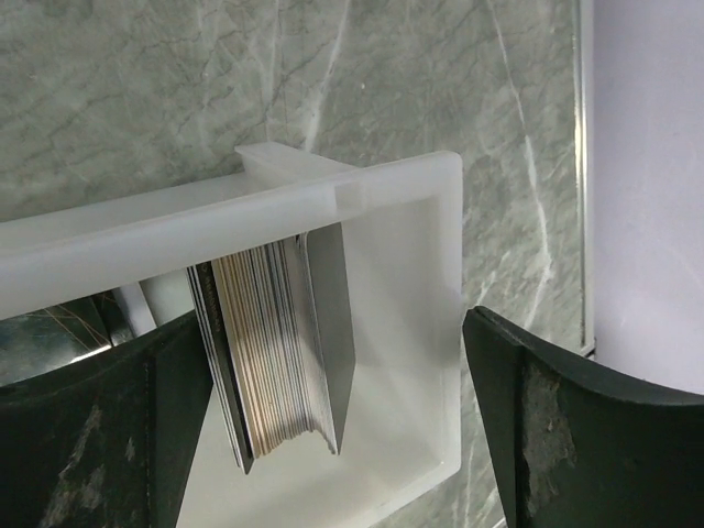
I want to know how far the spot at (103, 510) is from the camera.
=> 0.081 metres
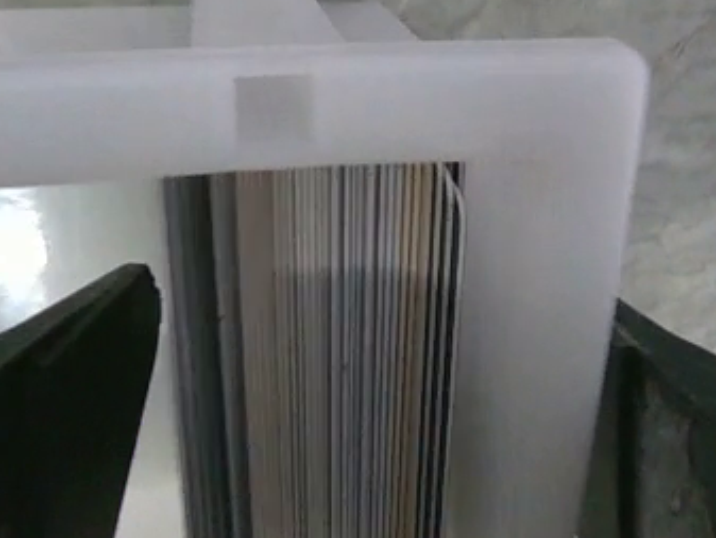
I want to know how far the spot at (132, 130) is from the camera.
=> 0.070 metres
